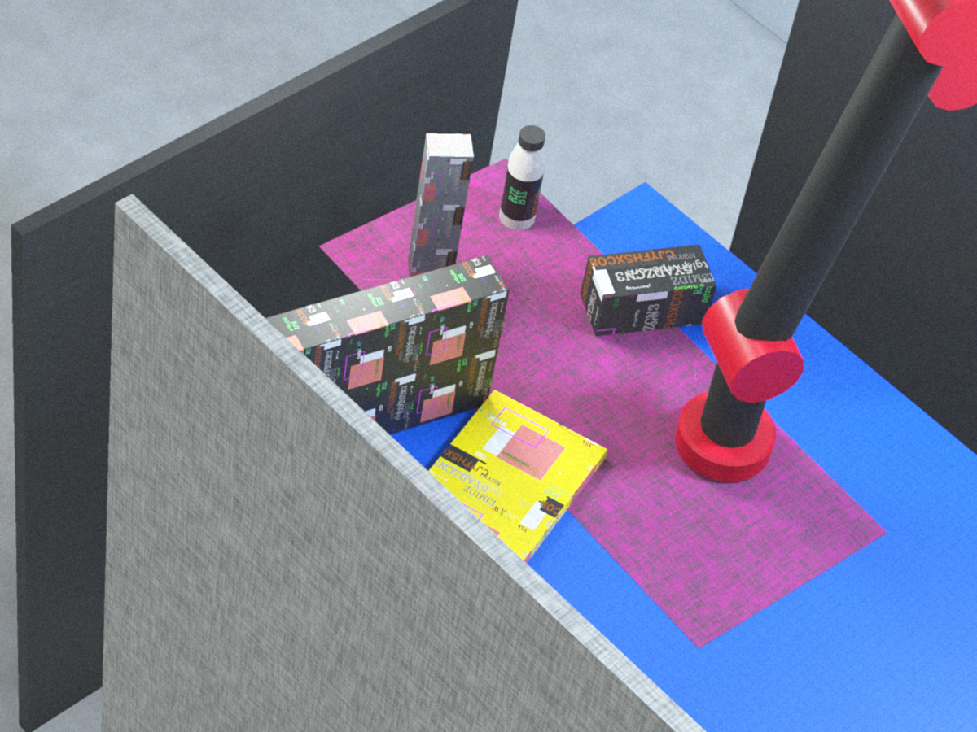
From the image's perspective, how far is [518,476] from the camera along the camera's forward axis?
2.848 metres

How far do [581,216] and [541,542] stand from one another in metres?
1.567

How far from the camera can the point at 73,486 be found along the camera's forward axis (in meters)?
3.222

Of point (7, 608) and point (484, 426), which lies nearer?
point (484, 426)

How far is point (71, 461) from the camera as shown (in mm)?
3180

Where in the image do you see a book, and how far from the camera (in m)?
(517, 471), 2.852 m

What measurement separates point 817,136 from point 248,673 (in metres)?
1.053

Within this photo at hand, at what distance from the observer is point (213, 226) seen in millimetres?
3072

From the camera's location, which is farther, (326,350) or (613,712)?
(326,350)

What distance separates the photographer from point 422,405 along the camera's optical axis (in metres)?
2.869

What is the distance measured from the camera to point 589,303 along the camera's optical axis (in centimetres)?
302.2

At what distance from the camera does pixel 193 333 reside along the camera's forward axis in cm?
246.1

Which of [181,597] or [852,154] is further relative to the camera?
[181,597]

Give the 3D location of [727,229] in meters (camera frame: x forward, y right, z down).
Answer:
(4.337, 0.391, -0.223)

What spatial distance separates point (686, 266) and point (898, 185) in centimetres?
35.9

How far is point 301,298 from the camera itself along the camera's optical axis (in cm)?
332.2

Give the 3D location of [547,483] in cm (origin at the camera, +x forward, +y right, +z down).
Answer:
(284.6, 6.3, 12.6)

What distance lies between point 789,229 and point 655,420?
13.97 inches
